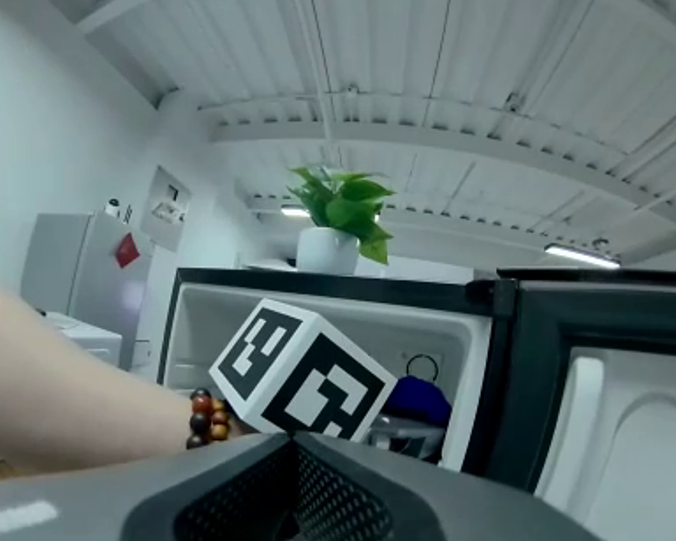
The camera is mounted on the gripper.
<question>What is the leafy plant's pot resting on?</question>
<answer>On top of the open fridge-like unit</answer>
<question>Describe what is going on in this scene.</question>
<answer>A person's arm reaches in from the left toward an open, fridge-like compartment, near a cube printed with black and white markers. The dark tip of a gripper fills the bottom of the view. The room is pale, with a ribbed ceiling and lit light strips.</answer>
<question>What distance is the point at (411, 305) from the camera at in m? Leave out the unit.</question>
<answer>0.203</answer>
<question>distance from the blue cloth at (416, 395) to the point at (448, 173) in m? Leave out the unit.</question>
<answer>2.965</answer>
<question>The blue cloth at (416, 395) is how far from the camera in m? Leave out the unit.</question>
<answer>0.239</answer>
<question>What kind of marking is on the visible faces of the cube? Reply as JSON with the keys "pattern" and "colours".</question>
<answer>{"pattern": "blocky square marker codes", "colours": ["black", "white"]}</answer>
